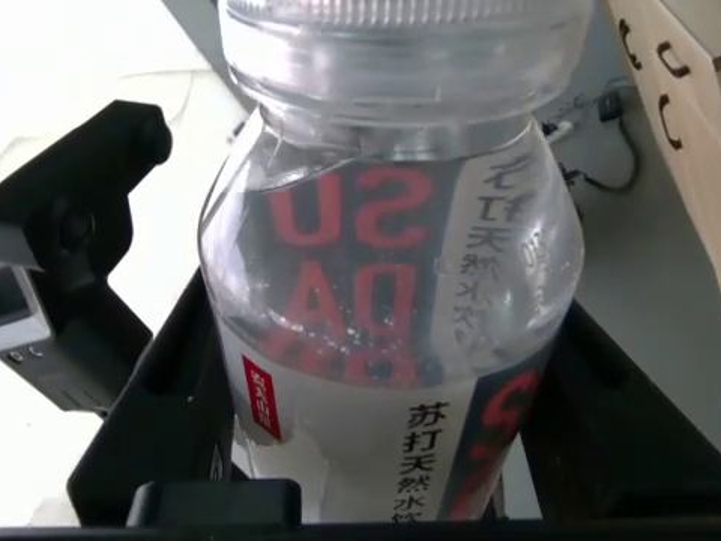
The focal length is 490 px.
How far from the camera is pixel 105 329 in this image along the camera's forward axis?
0.880 ft

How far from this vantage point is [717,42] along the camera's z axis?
25.18 inches

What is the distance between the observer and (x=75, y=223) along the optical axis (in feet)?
0.619

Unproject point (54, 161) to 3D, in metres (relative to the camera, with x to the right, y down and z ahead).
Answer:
(-0.124, -0.044, 0.187)

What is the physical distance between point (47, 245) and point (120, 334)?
0.112 meters

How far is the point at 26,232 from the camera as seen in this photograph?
16.5 cm

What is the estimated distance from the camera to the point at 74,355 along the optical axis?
0.265 m

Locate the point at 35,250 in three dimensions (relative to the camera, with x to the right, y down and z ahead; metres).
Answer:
(-0.120, -0.007, 0.171)

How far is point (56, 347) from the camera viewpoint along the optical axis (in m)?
0.258

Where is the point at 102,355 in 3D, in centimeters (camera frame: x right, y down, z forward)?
(-14.9, 4.9, 27.1)

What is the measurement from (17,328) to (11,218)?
0.388 ft

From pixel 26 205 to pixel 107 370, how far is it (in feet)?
0.453

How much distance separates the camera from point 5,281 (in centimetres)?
26.3

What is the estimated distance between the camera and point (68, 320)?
0.815 feet

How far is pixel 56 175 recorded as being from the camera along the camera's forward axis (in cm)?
18.2
